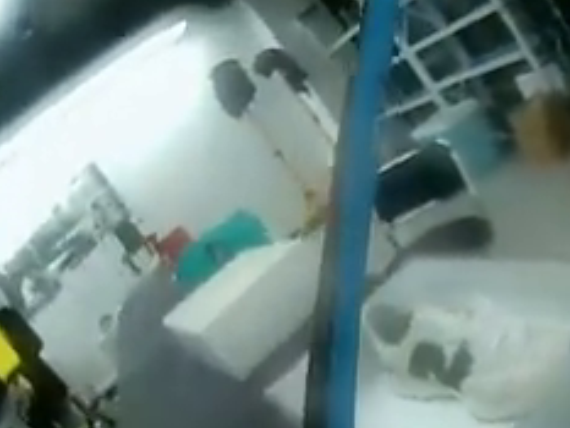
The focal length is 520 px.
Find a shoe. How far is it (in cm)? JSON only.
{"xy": [492, 358], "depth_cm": 50.0}
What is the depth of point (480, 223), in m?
1.520
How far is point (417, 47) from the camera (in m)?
3.774
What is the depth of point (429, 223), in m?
1.669
